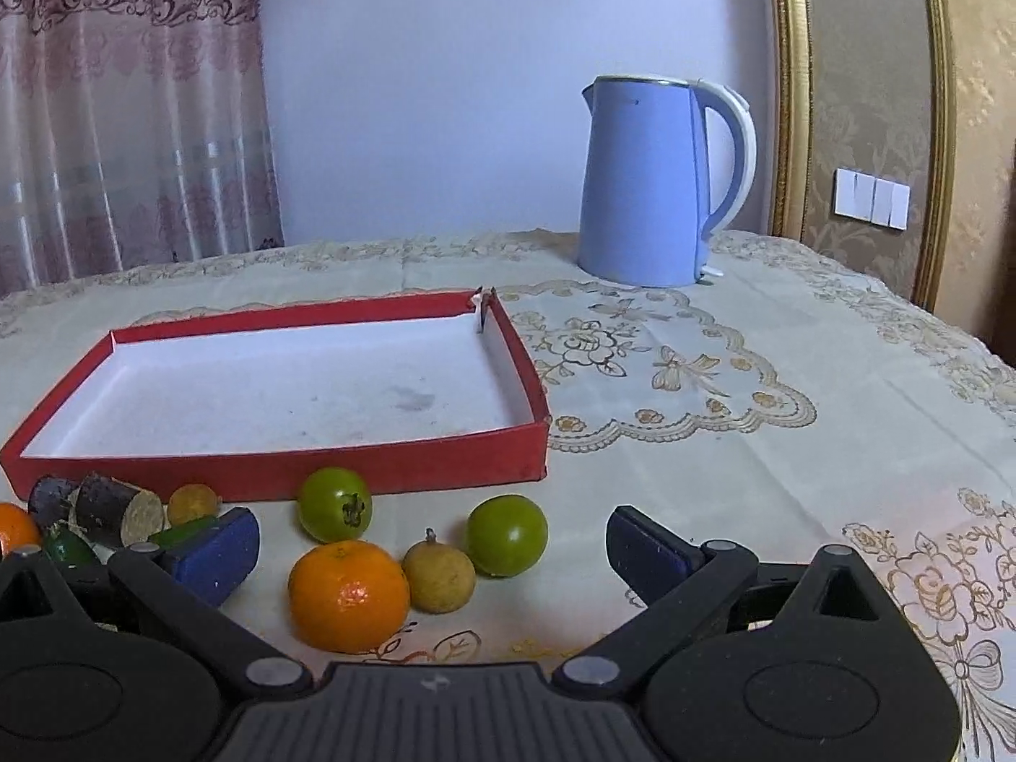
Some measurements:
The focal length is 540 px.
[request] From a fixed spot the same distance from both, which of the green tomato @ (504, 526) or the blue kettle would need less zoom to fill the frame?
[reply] the blue kettle
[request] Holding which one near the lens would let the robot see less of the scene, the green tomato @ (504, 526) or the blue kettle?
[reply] the blue kettle
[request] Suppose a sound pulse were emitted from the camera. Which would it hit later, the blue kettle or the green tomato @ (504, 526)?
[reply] the blue kettle
